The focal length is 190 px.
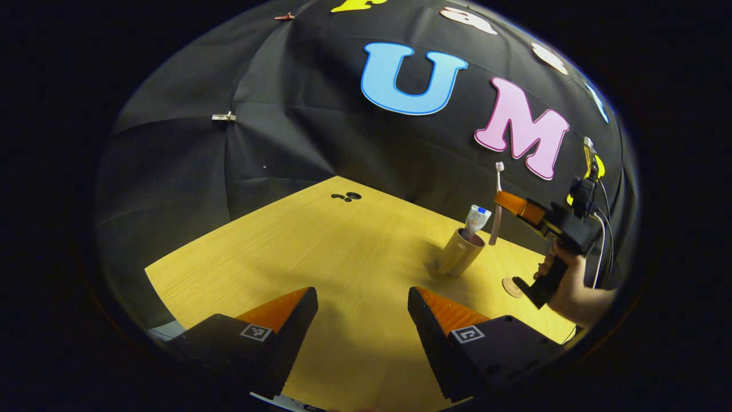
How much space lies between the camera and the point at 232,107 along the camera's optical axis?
406 millimetres

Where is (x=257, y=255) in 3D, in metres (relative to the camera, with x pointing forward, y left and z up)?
(0.271, 0.187, -0.089)

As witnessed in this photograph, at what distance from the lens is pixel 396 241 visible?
422 mm

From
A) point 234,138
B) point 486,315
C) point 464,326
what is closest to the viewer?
point 464,326

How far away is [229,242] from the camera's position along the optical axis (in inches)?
10.54

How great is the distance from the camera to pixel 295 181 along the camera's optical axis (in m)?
0.681

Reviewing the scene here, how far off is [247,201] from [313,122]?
1.355 ft

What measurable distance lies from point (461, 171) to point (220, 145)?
81.4cm

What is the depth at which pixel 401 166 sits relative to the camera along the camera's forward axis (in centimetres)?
60.3

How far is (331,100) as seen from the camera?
1.708 feet

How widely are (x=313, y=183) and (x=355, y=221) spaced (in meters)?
0.348

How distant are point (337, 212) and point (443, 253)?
28.8 cm

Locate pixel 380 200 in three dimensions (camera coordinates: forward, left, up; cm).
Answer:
(61.9, -5.4, 3.7)

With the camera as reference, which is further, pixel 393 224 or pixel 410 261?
pixel 393 224

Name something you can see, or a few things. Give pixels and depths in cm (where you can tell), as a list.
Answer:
- white toothpaste tube (474, 220): 33.8 cm
- round brown coaster (510, 286): 32.2 cm
- metal clip (223, 117)
- yellow wooden desktop (320, 246): 34.6 cm
- tan cup (459, 259): 32.2 cm

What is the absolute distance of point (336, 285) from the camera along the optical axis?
0.891 ft

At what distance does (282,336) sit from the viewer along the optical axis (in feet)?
0.222

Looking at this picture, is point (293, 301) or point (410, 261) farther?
point (410, 261)
